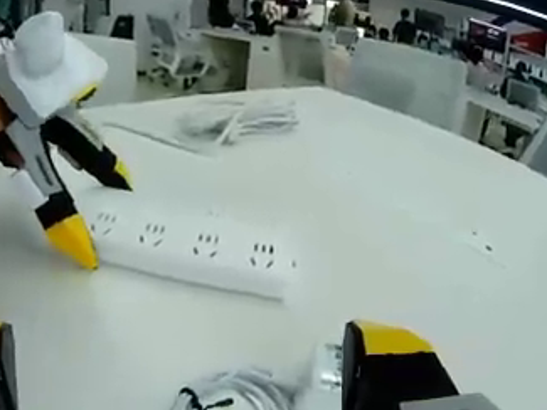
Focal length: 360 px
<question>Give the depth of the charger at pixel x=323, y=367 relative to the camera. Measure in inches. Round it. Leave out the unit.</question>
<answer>7</answer>
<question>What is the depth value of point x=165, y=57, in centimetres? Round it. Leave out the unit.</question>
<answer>319</answer>
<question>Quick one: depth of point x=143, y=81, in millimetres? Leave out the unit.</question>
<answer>3305</answer>
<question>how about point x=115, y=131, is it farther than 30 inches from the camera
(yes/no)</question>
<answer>no</answer>
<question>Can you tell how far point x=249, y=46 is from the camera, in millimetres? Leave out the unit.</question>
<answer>3128</answer>
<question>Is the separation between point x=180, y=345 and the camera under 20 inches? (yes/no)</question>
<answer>yes</answer>
